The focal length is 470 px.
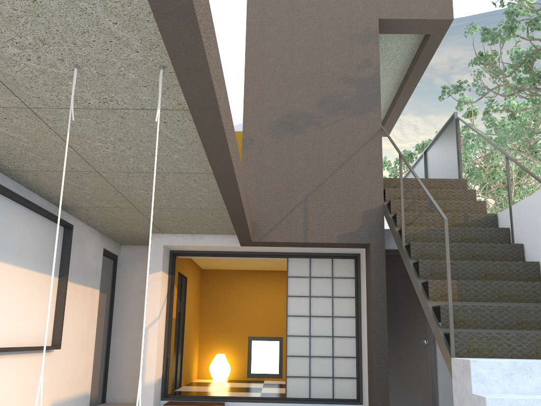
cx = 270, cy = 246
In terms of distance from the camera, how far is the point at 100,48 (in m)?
2.13

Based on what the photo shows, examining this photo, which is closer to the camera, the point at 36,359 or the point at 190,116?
the point at 190,116

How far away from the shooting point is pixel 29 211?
166 inches

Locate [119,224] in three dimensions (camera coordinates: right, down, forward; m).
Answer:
(-1.78, -0.26, 5.51)

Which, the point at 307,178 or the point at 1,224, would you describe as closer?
the point at 1,224

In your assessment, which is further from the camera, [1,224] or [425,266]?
[425,266]

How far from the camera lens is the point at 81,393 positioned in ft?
17.9

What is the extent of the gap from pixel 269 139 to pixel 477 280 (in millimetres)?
3032

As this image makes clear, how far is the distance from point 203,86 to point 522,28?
5.40 m

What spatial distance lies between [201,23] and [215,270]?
743cm

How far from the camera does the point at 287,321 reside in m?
6.18

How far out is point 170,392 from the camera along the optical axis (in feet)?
21.2

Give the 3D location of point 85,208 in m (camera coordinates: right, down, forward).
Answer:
(-1.90, -0.40, 4.81)

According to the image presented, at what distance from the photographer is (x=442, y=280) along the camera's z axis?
4.03 m

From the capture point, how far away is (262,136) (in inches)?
230

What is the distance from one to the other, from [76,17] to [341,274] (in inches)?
193

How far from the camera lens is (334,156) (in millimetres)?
5792

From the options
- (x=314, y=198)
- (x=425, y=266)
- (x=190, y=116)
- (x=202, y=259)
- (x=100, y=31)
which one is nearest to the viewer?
(x=100, y=31)

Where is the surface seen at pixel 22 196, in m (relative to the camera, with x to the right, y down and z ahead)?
(-2.20, -0.45, 4.14)

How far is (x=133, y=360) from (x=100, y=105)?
4563 mm

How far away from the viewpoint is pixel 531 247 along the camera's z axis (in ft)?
14.6

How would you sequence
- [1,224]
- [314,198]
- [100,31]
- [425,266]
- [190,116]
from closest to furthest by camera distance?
[100,31], [190,116], [1,224], [425,266], [314,198]

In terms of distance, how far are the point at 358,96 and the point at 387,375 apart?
3438 mm
